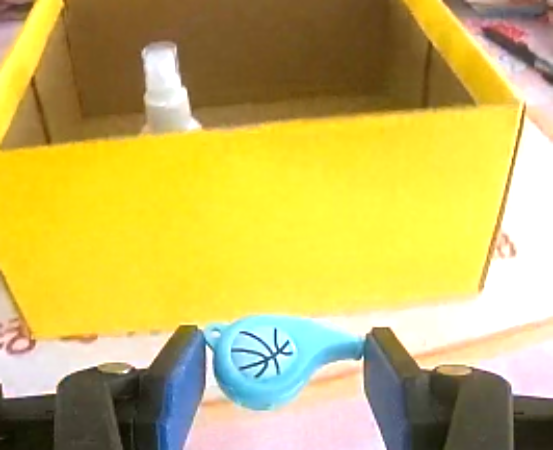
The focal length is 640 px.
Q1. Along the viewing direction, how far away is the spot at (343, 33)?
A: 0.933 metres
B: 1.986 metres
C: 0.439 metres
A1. C

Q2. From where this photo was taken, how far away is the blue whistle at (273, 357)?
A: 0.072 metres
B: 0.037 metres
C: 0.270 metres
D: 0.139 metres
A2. D

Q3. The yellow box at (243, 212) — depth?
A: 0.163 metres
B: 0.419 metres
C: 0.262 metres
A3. C

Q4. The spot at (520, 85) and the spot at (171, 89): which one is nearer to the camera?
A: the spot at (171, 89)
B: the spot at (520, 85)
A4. A

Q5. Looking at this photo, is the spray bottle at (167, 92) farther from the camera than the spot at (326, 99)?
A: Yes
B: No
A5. B

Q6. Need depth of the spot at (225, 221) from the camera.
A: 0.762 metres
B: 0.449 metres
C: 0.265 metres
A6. C

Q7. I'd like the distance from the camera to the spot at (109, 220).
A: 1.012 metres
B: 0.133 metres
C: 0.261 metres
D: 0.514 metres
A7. C

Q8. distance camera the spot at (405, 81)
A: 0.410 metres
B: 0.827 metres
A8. A

